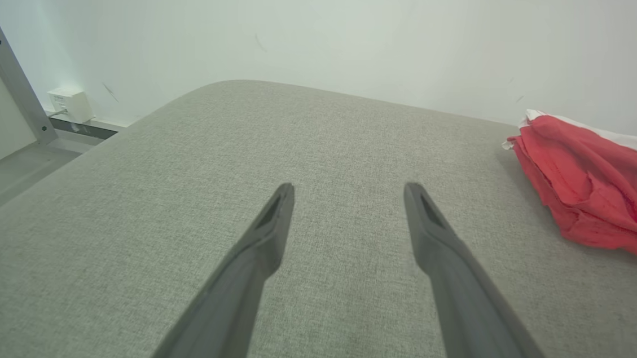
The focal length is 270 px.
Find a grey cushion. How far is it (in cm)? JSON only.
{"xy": [109, 241], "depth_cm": 19.6}
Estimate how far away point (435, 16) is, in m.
0.515
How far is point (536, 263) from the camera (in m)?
0.205
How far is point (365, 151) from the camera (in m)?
0.295
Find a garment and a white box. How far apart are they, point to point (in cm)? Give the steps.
Garment: pixel (590, 175), depth ≈ 23.0 cm
White box: pixel (68, 99), depth ≈ 73.8 cm
Difference in the image plane ≈ 103.0 cm
Depth difference = 73.8 - 23.0 = 50.8 cm
Distance = sqrt(difference in the image plane^2 + depth difference^2) = sqrt(103.0^2 + 50.8^2) = 114.8 cm
